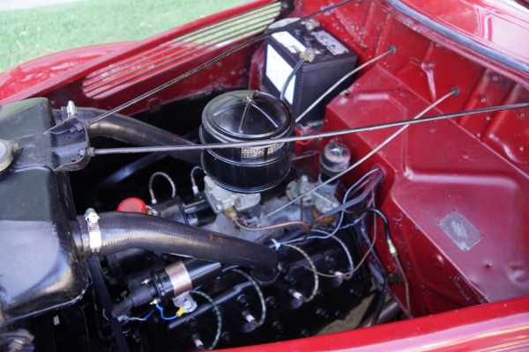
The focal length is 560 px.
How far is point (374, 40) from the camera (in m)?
1.25
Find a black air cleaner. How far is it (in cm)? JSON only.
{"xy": [244, 128], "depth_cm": 94.3}
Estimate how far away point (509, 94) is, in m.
1.02
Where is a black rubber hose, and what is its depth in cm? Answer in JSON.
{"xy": [174, 239], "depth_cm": 85.8}
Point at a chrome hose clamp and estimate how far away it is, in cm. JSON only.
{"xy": [93, 231], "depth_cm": 79.3}
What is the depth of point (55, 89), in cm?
117.3
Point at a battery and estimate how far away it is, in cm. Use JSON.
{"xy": [309, 71], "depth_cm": 121.8}
